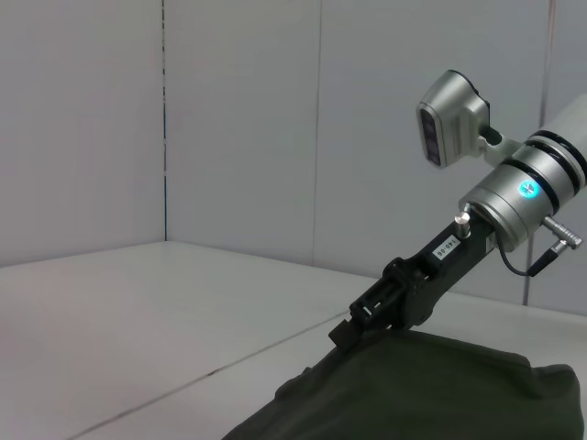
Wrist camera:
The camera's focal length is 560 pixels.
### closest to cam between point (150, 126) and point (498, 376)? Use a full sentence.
In the comparison between point (150, 126) and point (498, 376), the closer to the camera is point (498, 376).

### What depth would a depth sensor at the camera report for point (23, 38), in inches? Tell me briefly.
The depth of point (23, 38) is 36.6 inches.

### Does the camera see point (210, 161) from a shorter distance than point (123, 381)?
No

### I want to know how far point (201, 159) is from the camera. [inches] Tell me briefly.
The scene depth at point (201, 159) is 44.6 inches.

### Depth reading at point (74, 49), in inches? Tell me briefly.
From the lens, point (74, 49) is about 39.5 inches away.

